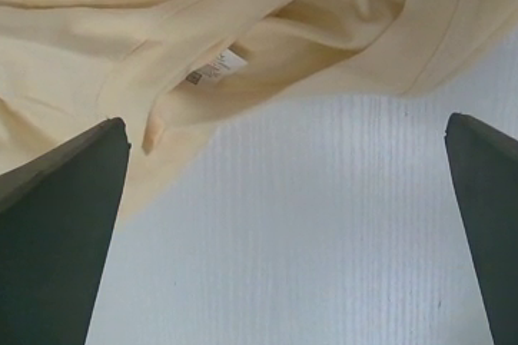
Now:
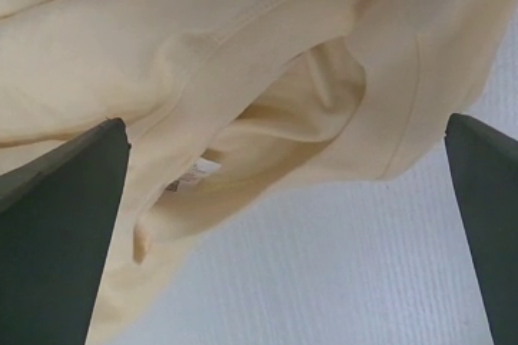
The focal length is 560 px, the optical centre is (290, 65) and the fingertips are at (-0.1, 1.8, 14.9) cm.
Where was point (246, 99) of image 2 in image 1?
out of view
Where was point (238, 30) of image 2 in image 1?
out of view
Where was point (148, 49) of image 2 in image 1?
out of view
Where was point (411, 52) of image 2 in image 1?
out of view
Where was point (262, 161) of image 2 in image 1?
[287, 66]
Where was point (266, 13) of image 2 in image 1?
out of view
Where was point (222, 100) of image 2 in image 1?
out of view
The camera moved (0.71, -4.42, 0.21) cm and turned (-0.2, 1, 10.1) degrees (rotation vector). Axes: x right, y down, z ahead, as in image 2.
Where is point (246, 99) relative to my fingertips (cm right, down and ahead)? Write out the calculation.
Same point in image 1: out of view, so can't triangulate
Depth ≈ 23.5 cm
Right of the camera = (x - centre x) · depth / focal length = (246 - 290) · 23.5 / 560 = -1.8 cm
Down from the camera = (y - centre y) · depth / focal length = (99 - 65) · 23.5 / 560 = 1.4 cm
From the fingertips = (right, down, depth) - fingertips = (-1.8, 1.4, 23.5) - (-0.1, 1.8, 14.9) = (-1.7, -0.4, 8.6) cm
Between the fingers? no
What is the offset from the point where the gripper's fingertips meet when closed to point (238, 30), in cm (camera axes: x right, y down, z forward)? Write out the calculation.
Same point in image 1: out of view, so can't triangulate
Depth ≈ 21.4 cm
Right of the camera = (x - centre x) · depth / focal length = (238 - 290) · 21.4 / 560 = -2.0 cm
Down from the camera = (y - centre y) · depth / focal length = (30 - 65) · 21.4 / 560 = -1.3 cm
From the fingertips = (right, down, depth) - fingertips = (-2.0, -1.3, 21.4) - (-0.1, 1.8, 14.9) = (-1.9, -3.1, 6.5) cm
Between the fingers? no
